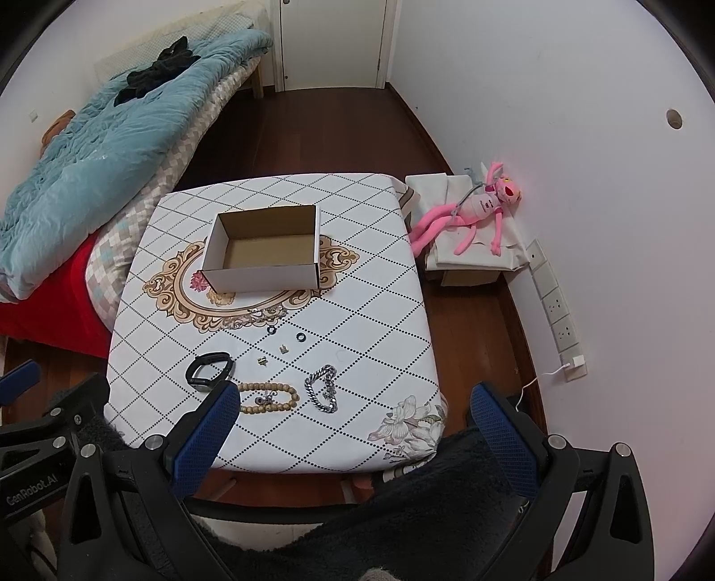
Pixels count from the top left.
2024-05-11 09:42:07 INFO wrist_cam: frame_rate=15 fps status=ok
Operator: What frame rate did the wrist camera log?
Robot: 15 fps
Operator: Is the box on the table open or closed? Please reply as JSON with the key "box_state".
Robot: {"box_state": "open"}
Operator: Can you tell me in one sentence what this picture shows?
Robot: A bedroom with a cloth-covered table holding a box, bracelets and small rings, with a bed on the left, a pink plush toy on the right and black gripper arms in the foreground.
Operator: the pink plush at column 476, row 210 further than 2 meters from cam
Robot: no
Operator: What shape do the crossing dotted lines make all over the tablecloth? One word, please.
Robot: Diamonds
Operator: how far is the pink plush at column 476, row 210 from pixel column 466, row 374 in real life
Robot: 0.54 meters
